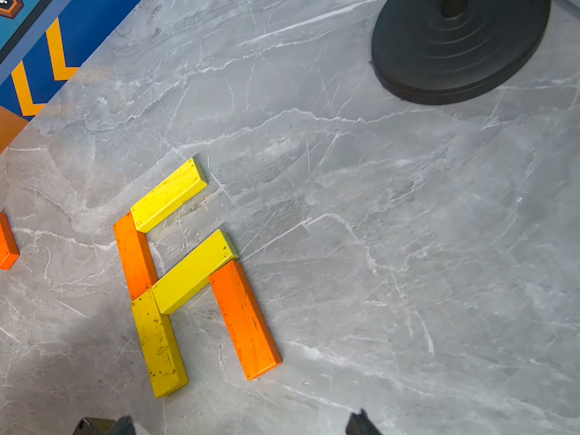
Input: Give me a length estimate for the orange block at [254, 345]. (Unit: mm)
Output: 89 millimetres.
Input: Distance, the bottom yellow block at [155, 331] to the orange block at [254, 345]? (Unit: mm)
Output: Estimated: 103 millimetres.
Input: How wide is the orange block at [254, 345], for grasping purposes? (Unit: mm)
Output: Just about 32 millimetres.
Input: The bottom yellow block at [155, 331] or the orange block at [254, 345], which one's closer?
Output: The orange block is nearer.
